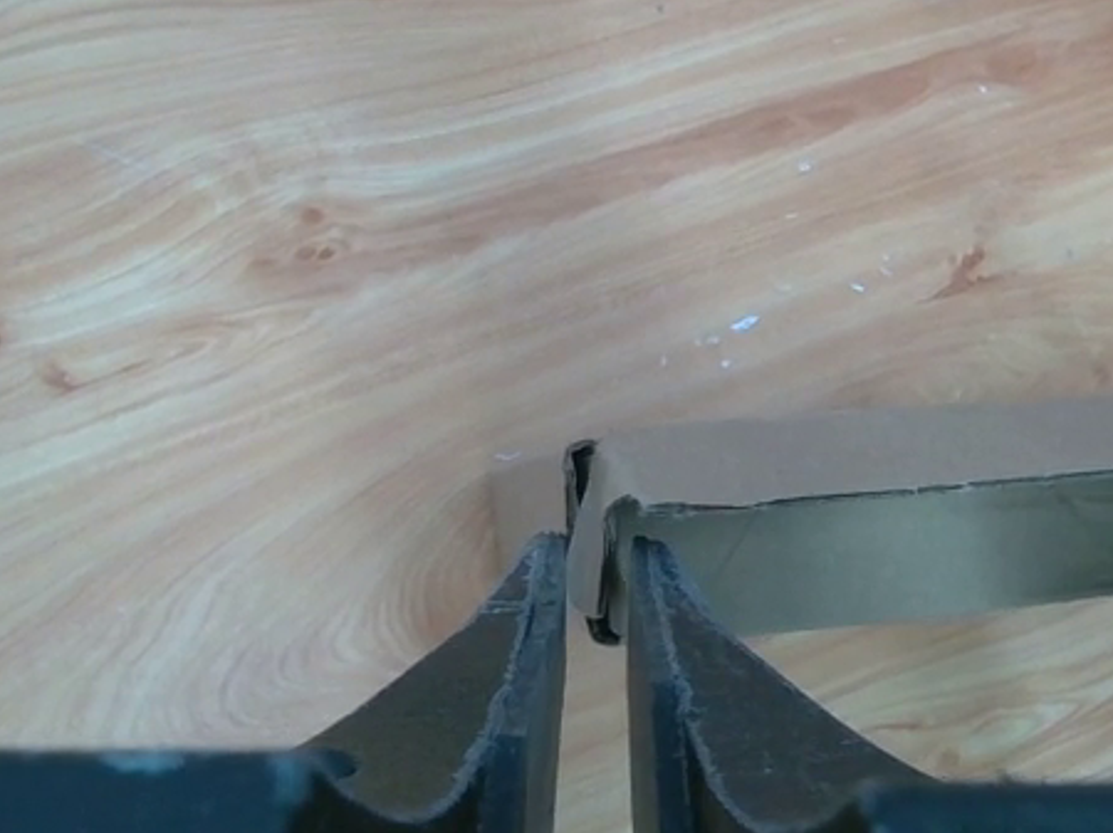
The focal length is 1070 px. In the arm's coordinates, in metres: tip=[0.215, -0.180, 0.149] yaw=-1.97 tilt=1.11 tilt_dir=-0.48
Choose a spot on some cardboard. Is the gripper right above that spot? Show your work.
Cardboard: pixel (874, 515)
Spot straight below the gripper: (510, 605)
Offset right in the picture ≈ 0.046 m
Offset up in the picture ≈ 0.009 m
Picture right, in the arm's axes = (cos(yaw), sin(yaw)) = (cos(-1.97), sin(-1.97)) = (-0.389, -0.921)
Picture up, in the arm's axes = (-sin(yaw), cos(yaw)) = (0.921, -0.389)
Move = offset right · picture right + offset up · picture up = 0.046 · (-0.389, -0.921) + 0.009 · (0.921, -0.389) = (-0.010, -0.046) m
Goal = tip + move = (0.215, -0.180) + (-0.010, -0.046) = (0.205, -0.226) m
Distance to move = √((-0.010)² + (-0.046)²) = 0.047 m
Lined up (within 0.02 m)? 0.047 ≥ 0.02, so no
